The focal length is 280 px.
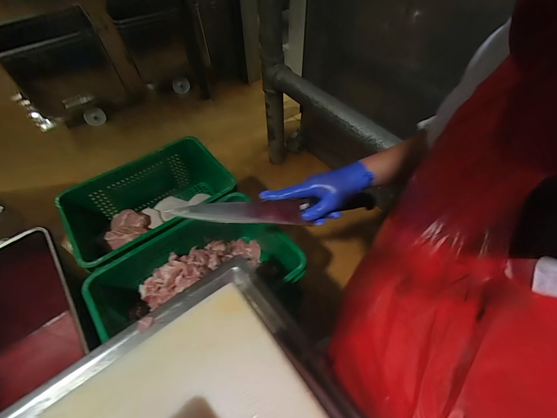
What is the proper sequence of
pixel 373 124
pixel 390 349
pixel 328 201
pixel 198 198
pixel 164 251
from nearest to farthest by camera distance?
1. pixel 390 349
2. pixel 328 201
3. pixel 164 251
4. pixel 198 198
5. pixel 373 124

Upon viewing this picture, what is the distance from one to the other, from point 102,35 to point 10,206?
44.27 inches

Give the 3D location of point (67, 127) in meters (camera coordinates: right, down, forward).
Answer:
(-1.690, -0.654, 2.257)

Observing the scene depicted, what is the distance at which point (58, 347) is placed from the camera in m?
1.305

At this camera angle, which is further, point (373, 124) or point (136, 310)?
point (373, 124)

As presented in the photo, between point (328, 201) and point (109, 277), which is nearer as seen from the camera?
point (328, 201)

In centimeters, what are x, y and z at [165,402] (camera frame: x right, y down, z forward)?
(-14.9, 25.6, 37.3)

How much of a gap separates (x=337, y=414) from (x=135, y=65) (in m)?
2.531

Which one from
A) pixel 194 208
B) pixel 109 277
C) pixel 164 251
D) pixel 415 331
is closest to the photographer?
pixel 415 331

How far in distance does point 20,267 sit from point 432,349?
1461 millimetres

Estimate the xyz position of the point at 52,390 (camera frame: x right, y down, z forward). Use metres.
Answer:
(-0.426, 0.342, 0.531)

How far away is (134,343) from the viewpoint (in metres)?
0.573

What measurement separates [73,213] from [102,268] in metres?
0.366

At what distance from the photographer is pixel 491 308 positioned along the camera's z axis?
19.1 cm

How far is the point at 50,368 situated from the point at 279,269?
1.182m

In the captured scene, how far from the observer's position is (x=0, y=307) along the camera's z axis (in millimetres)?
1133

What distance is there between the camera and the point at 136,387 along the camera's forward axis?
0.381 meters

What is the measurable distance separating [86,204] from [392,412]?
111.0 centimetres

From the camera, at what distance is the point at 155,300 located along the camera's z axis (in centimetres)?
88.2

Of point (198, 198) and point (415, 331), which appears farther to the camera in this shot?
point (198, 198)

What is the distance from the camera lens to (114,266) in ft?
2.567

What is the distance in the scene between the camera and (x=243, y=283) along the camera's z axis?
0.655 metres

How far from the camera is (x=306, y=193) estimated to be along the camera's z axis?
48.8 centimetres
